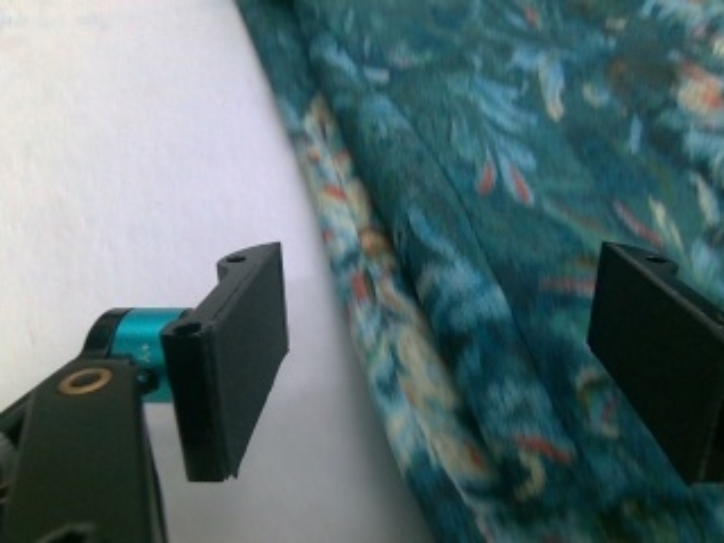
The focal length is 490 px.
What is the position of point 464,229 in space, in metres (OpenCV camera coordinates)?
(0.027, -0.011, 0.126)

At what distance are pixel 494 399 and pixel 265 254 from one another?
0.058 meters

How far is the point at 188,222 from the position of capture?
13.5cm

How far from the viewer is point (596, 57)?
18.1 centimetres

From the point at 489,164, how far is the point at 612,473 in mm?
88

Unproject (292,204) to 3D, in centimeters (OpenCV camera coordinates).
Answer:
(-1.9, -1.9, 13.9)

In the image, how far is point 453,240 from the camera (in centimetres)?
12.3

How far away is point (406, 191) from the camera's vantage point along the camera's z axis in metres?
0.130

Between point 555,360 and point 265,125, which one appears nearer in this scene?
point 555,360

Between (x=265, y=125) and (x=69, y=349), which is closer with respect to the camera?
(x=69, y=349)

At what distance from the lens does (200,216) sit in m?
0.136

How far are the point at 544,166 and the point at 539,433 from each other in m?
0.083

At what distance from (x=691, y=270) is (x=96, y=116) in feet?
0.595

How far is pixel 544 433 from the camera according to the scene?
0.337 ft

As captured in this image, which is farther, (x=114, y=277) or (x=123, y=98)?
(x=123, y=98)

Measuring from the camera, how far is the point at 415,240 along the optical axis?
0.123 meters

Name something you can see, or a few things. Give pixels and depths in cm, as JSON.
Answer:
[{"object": "white mat", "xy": [109, 170], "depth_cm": 14.3}]

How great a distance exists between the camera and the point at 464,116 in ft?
0.503
